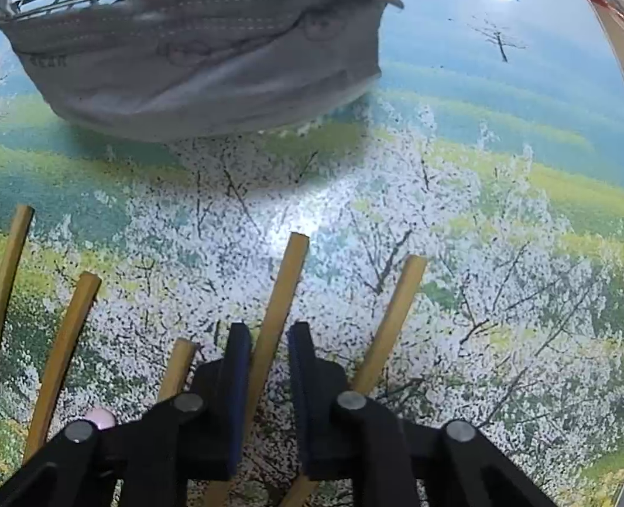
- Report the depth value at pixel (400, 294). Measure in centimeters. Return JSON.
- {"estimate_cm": 13.1}
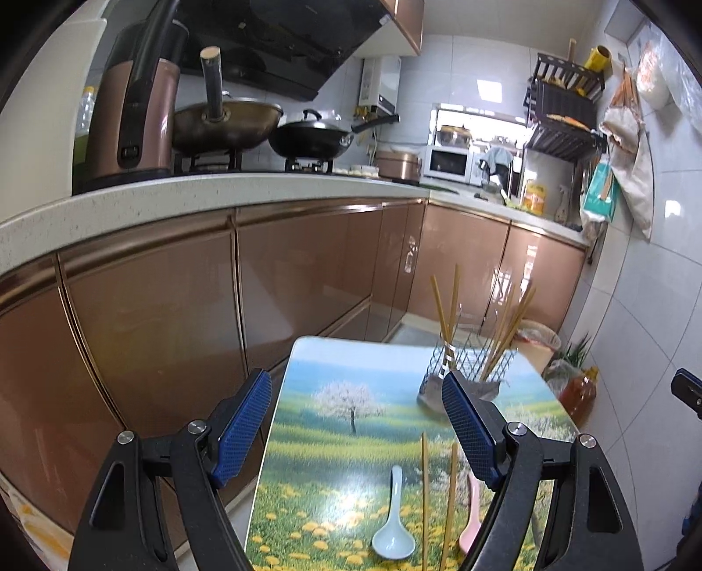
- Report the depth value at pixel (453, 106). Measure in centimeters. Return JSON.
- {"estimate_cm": 144.9}
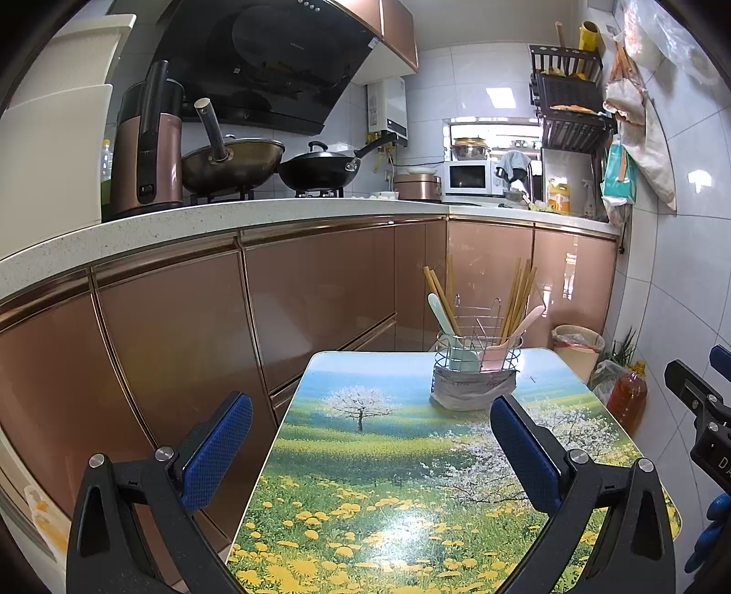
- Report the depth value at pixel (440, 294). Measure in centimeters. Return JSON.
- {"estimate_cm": 43.4}
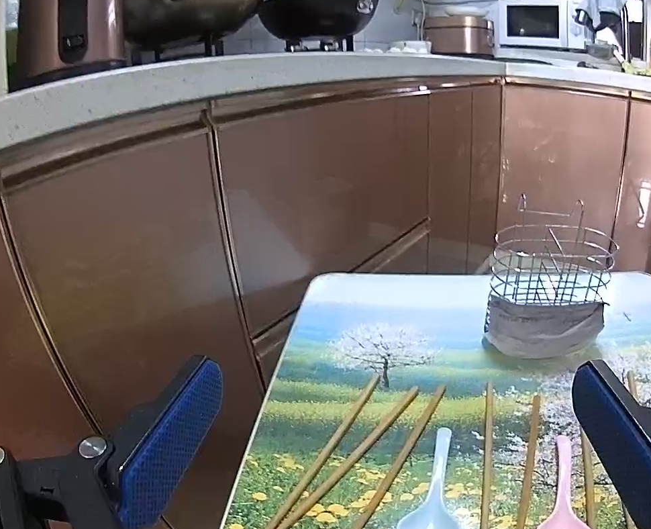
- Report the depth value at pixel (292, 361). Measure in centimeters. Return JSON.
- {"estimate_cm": 48.4}
